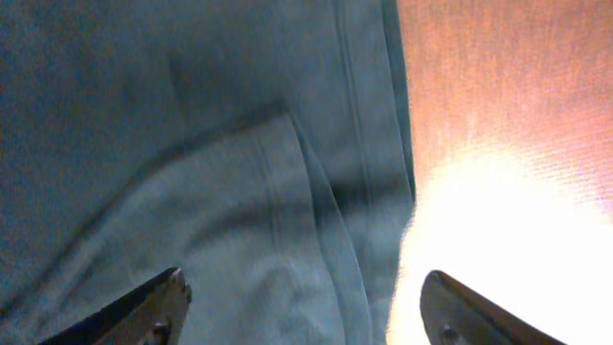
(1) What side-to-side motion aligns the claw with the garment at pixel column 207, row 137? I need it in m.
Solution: 0.059 meters left
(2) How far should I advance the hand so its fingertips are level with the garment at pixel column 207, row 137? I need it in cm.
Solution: approx. 10.7 centimeters
